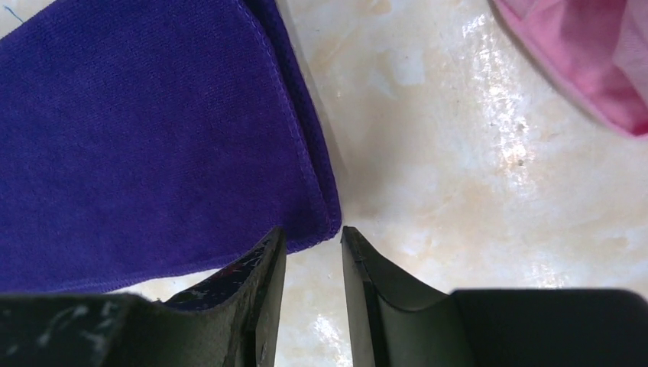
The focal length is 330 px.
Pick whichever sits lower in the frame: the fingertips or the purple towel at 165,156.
the fingertips
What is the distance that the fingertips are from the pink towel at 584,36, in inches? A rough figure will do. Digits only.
5
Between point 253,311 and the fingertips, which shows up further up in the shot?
the fingertips
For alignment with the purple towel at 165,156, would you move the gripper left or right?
left
